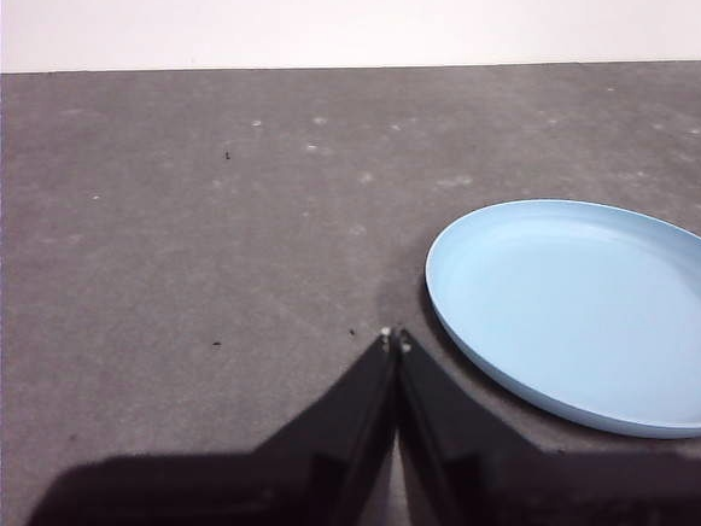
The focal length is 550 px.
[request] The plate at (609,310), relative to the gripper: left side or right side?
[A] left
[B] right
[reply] [B] right
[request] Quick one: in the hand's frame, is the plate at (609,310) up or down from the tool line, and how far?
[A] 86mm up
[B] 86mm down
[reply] [B] 86mm down
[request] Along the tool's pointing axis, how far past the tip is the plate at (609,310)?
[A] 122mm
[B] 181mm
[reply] [B] 181mm
